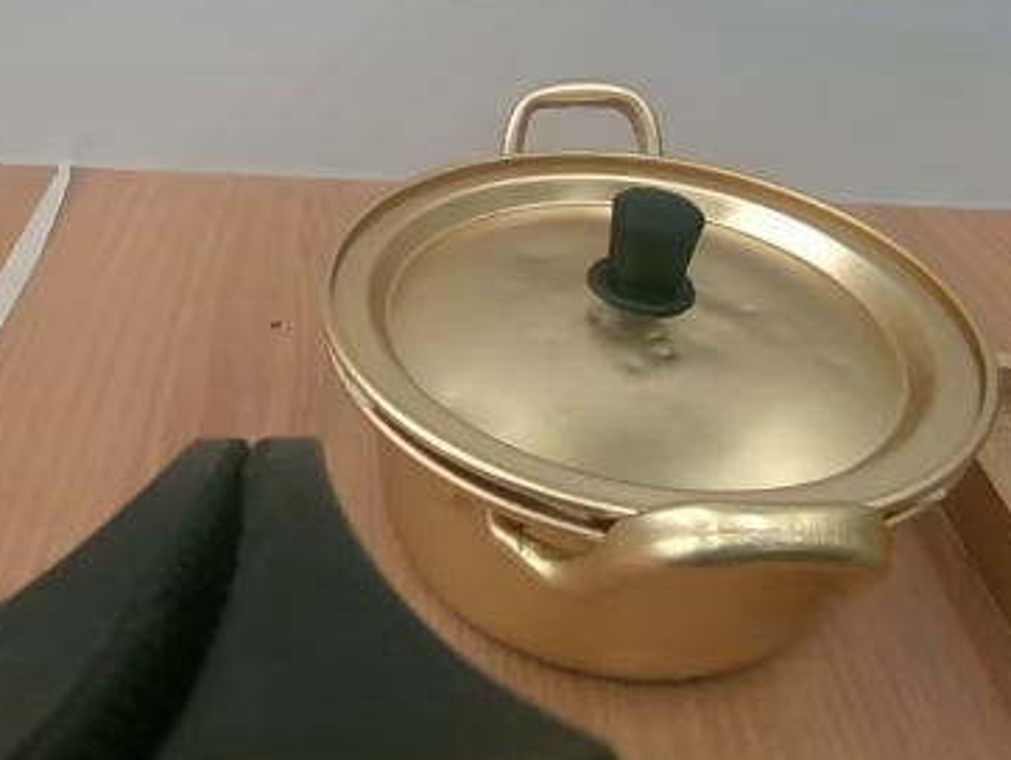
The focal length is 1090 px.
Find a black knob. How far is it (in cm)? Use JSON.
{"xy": [654, 224], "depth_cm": 27.0}
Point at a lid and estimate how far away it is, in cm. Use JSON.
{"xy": [613, 331], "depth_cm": 26.9}
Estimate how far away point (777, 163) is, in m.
0.493
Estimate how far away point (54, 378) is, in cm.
36.8
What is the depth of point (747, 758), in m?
0.254
